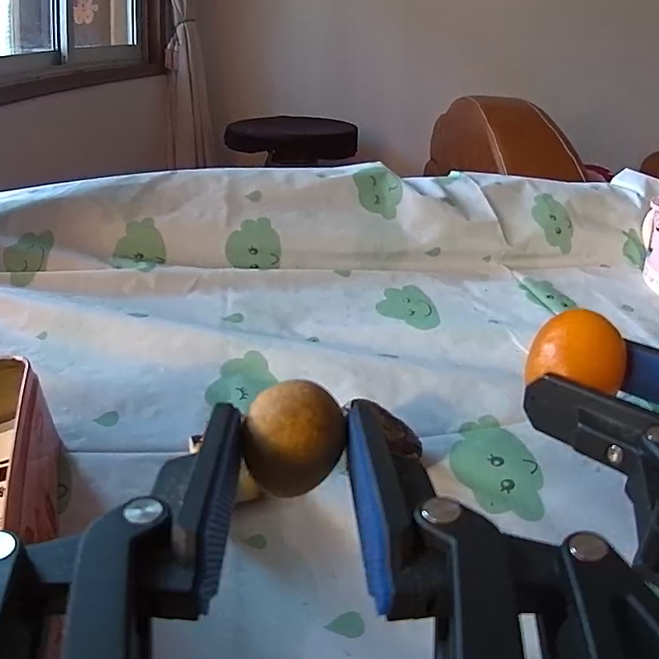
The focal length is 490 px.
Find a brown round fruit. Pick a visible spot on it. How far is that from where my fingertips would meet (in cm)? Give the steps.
Where the fingertips would meet: at (291, 422), depth ≈ 13.1 cm
Brown round fruit: at (295, 431), depth ≈ 10.9 cm
Forward = object depth - fingertip depth = 10.9 - 13.1 = -2.2 cm
Right of the fingertips ≈ 0.1 cm
Down from the fingertips ≈ -0.4 cm
Straight-line distance = √(forward² + right² + down²) = √((-2.2)² + 0.1² + (-0.4)²) = 2.2 cm
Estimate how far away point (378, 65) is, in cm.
224.4
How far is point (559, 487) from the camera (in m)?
0.19
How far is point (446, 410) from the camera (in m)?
0.24
